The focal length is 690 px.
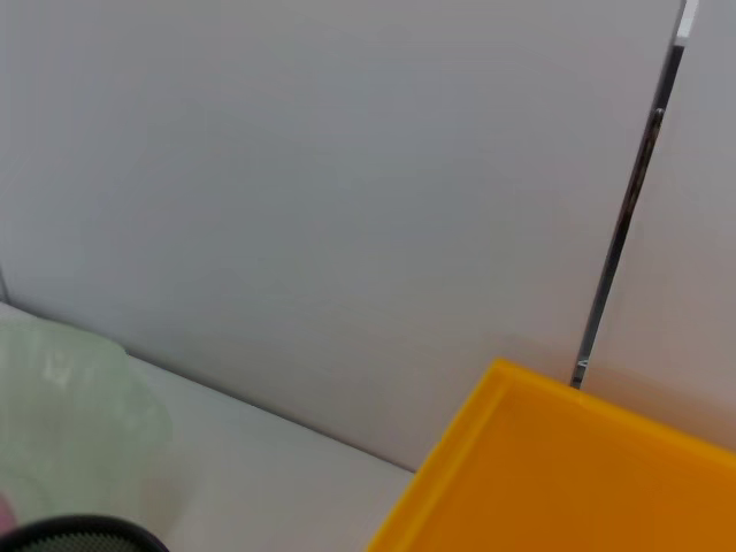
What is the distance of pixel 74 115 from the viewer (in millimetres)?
384

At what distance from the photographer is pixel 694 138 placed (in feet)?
0.821

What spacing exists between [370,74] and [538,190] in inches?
3.32

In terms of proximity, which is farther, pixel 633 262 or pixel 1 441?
pixel 1 441

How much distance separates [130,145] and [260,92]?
3.87 inches

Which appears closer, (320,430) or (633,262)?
(633,262)

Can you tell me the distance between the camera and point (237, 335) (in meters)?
0.416

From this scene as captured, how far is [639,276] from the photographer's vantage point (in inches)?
11.21

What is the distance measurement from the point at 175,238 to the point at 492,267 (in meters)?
0.188

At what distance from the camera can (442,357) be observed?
0.351 m

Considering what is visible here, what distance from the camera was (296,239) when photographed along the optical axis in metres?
0.356

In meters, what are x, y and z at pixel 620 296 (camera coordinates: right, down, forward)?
(0.102, 0.008, 0.293)

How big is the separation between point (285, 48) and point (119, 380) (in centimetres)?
21.5

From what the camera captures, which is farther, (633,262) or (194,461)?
(194,461)

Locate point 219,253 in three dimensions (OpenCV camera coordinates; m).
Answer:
(-0.087, -0.013, 0.387)

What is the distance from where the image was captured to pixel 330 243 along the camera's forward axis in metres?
0.346

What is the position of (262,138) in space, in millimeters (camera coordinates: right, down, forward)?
(-54, -66, 332)

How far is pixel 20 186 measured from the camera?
441 mm

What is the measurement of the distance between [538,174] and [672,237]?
0.056 metres

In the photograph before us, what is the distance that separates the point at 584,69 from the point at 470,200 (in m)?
0.072

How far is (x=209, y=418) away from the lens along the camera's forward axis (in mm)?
427
